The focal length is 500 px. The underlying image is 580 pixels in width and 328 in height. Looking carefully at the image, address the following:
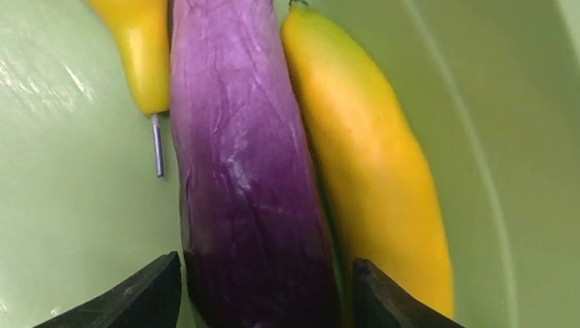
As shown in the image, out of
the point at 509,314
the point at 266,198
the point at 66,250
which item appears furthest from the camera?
the point at 509,314

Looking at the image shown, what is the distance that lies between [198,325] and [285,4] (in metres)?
0.102

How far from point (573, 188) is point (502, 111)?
0.027 meters

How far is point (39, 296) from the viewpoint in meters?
0.148

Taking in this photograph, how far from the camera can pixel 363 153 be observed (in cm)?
14.2

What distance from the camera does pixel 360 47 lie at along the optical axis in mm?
154

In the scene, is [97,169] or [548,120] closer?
[548,120]

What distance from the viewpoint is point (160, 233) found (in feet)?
0.520

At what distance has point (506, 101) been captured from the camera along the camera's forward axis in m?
0.135

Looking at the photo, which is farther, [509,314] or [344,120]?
[509,314]

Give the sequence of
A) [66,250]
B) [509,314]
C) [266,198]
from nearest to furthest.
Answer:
1. [266,198]
2. [66,250]
3. [509,314]

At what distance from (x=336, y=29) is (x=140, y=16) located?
5.6cm

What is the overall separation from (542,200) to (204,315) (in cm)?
10.0

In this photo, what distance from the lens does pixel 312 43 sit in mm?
146

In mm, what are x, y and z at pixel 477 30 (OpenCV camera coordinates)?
(48, -34, 131)

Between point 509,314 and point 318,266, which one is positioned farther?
point 509,314

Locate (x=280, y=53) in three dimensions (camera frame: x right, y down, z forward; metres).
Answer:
(-0.003, -0.029, 0.137)

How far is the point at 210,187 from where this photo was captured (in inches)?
4.96

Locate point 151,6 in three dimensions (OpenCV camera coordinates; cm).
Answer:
(-3.7, -4.2, 13.8)

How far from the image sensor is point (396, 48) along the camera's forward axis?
15.3 centimetres

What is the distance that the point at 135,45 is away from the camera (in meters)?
0.139

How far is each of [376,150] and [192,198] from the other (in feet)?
0.174

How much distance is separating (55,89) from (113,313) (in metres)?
0.081
